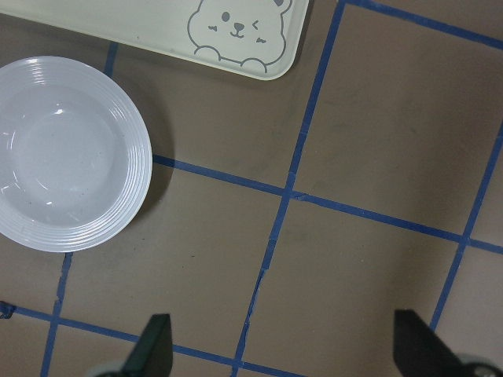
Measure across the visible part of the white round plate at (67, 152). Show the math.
Actual span ≈ 22.0 cm
Edges: (76, 61), (76, 250)
Span in pixels = 250 - 61 = 189 px
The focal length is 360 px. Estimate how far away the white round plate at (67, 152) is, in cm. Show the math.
Distance from the camera = focal length · actual span / span in pixels = 360 · 22.0 / 189 = 41.9 cm
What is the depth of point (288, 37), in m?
0.43
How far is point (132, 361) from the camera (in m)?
0.11
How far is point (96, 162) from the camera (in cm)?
44.2
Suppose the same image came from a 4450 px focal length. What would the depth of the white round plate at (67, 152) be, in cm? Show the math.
Distance from the camera = focal length · actual span / span in pixels = 4450 · 22.0 / 189 = 518.0 cm
